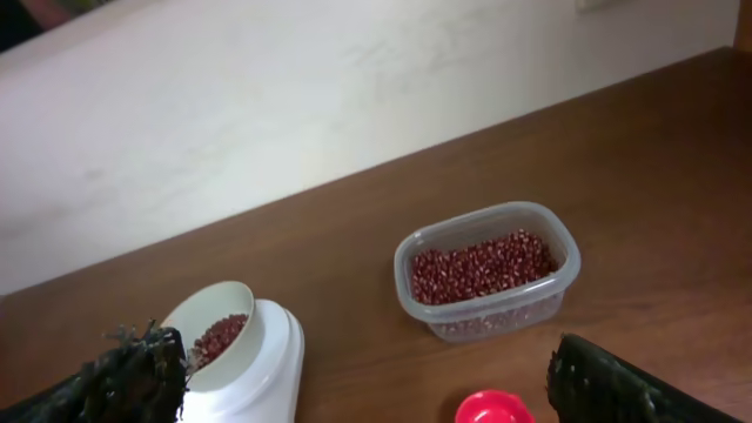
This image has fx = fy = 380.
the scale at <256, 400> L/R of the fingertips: Left.
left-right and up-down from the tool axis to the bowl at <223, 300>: 17.4 centimetres left, then 20.6 centimetres down.
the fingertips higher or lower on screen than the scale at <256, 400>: Higher.
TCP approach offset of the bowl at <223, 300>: 28.5 centimetres.
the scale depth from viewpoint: 36.9 centimetres.
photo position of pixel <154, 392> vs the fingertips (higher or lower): Lower.
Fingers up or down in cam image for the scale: Down.
